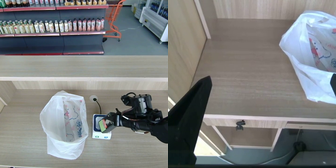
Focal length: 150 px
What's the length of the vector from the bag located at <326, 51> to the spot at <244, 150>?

812mm.

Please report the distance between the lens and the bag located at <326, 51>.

583mm.

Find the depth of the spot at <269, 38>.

642mm.

